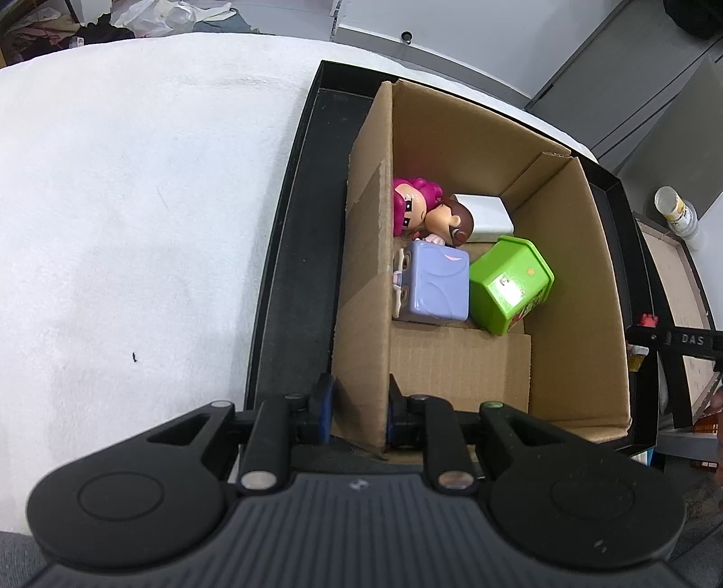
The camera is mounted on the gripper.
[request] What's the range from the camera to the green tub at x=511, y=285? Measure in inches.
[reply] Somewhere near 7.7 in.
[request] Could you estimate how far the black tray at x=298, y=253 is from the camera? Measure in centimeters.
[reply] Roughly 22.1 cm.
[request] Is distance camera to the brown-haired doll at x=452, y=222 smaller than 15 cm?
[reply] no
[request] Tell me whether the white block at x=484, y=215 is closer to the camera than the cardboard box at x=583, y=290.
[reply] no
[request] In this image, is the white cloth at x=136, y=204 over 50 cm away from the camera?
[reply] no
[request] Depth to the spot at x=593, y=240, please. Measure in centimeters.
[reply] The camera is 18.2 cm from the spot at x=593, y=240.
